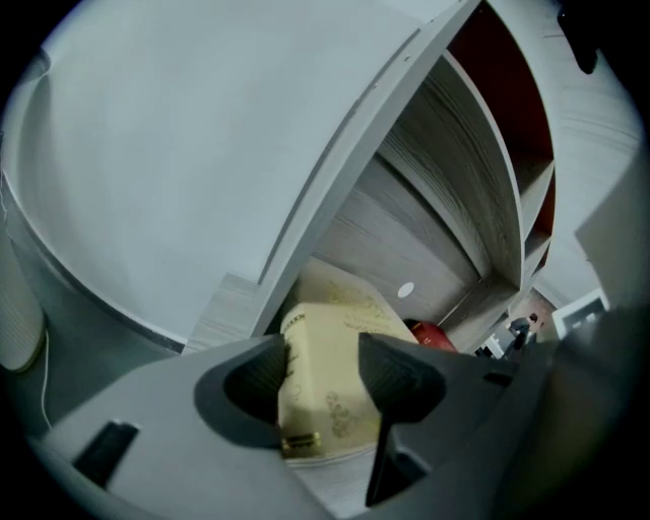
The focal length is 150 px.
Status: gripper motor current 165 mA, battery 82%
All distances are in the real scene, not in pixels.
(1) How far is the point at (x=342, y=256) to the point at (x=365, y=376)?
Solution: around 19.5cm
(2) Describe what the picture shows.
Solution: A fisheye view shows a gripper with dark fingers around a pale yellow, box-like item with gold markings, beside a wood-grain shelving unit and a plain white wall.
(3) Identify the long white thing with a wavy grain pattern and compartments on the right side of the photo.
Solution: It is a shelving unit with a pale wood-grain finish.
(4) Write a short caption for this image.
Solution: A gripper holds a pale yellow item beside a wood-grain shelf.
(5) Along the viewing direction, how far away is the point at (x=392, y=236)?
Solution: around 25.9cm
(6) Checking: how far is the point at (x=423, y=349) from the point at (x=321, y=124)?
Solution: around 24.1cm
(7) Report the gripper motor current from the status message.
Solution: The gripper motor current is 165 mA.
